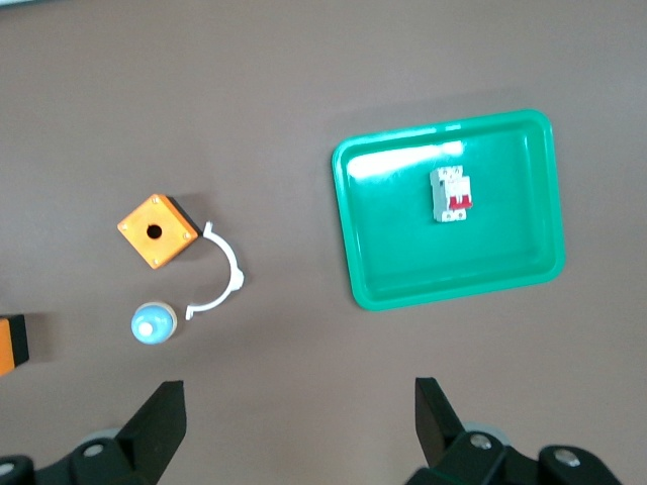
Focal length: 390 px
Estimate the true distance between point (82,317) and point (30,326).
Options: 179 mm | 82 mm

82 mm

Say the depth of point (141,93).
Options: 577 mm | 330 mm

577 mm

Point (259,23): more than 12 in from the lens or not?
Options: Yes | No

Yes

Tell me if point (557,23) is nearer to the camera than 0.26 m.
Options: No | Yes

No

